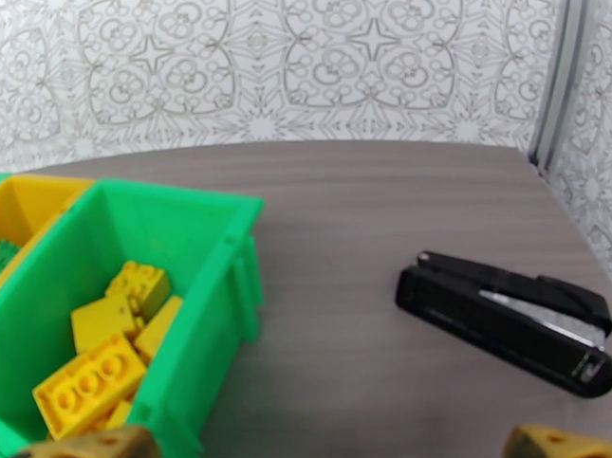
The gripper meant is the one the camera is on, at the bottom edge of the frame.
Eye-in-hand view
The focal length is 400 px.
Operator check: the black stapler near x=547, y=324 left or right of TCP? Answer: right
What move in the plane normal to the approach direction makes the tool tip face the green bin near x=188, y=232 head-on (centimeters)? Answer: left by 8.6, up by 0.0
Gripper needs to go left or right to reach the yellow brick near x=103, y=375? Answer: left
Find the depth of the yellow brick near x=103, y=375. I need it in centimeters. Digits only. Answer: 16.3
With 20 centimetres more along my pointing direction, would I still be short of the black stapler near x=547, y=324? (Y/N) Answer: N
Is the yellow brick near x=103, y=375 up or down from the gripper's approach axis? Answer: down
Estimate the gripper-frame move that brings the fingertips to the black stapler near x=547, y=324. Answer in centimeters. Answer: right by 11.9, down by 4.0, forward by 10.4
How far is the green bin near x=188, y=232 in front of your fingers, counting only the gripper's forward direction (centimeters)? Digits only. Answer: 14.0
